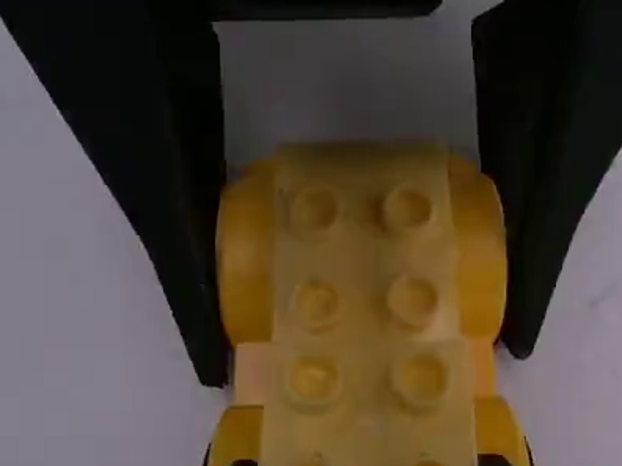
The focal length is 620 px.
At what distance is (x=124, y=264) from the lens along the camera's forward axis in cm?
15.2

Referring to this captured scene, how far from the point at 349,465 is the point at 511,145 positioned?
69 mm

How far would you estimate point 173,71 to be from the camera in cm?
9.5

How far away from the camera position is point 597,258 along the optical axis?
0.14 meters

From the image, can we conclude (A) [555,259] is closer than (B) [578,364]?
Yes

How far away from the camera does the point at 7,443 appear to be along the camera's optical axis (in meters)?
0.14

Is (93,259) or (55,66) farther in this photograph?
(93,259)

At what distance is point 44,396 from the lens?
141mm

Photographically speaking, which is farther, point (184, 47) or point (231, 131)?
point (231, 131)

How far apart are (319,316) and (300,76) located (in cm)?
8.9

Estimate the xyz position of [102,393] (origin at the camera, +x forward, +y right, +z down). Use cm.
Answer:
(14.1, -4.6, 3.6)

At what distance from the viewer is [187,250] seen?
0.11 meters

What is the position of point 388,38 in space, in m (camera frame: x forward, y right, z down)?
(0.172, 0.022, -0.054)

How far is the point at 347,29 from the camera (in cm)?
17.4

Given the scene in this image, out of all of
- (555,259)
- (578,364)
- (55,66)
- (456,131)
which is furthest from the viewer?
(456,131)

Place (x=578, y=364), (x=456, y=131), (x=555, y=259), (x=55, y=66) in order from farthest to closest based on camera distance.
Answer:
(x=456, y=131) > (x=578, y=364) > (x=555, y=259) > (x=55, y=66)

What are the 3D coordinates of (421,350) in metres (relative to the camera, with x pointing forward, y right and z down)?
(0.094, 0.017, 0.018)

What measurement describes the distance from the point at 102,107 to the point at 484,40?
0.08 m

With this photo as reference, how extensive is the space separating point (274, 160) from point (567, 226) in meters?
0.06

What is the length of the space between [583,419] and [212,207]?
0.305 feet

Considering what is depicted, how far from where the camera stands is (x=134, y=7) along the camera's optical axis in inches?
3.36

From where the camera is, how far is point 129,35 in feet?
0.29

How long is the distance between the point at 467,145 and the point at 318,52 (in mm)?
48
